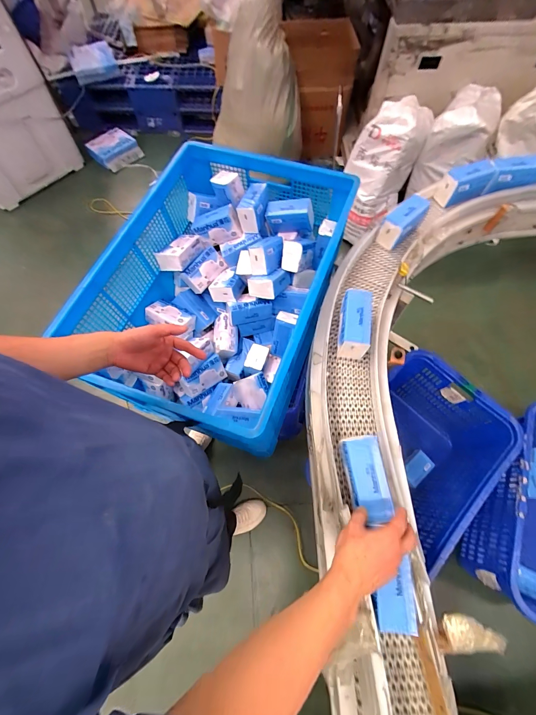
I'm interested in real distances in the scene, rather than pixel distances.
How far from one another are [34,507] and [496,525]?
4.488ft

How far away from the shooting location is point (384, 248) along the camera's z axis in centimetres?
85.2

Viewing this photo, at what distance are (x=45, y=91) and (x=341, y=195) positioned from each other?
2045 millimetres

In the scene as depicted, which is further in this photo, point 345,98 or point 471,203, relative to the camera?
point 345,98

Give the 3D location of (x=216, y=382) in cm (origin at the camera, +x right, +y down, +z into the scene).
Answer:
(-16.7, 8.2, 97.2)

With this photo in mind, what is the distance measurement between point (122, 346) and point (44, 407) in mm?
217

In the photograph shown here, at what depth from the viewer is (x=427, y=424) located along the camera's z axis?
1.34 metres

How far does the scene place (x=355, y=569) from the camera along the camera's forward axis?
1.238ft

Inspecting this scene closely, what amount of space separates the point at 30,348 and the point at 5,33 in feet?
7.05

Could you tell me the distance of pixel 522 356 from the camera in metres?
1.72

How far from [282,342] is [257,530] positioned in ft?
2.71

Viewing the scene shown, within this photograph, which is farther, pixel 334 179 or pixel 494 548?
pixel 494 548

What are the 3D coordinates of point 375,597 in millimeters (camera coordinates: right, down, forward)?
(166, 369, 460)

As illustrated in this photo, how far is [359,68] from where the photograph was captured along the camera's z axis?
1815mm

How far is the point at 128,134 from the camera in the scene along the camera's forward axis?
7.074 feet

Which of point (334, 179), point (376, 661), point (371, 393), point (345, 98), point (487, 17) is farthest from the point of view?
point (345, 98)

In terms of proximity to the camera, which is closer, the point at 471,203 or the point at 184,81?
the point at 471,203

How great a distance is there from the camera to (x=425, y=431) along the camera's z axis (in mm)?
1329

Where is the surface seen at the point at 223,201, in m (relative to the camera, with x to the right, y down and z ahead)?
(-0.141, -0.499, 0.955)

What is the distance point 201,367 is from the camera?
0.93 meters

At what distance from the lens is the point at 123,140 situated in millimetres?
2140

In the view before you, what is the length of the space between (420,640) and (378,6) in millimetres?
2374

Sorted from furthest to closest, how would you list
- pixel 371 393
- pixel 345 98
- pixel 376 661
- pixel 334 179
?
pixel 345 98, pixel 334 179, pixel 371 393, pixel 376 661
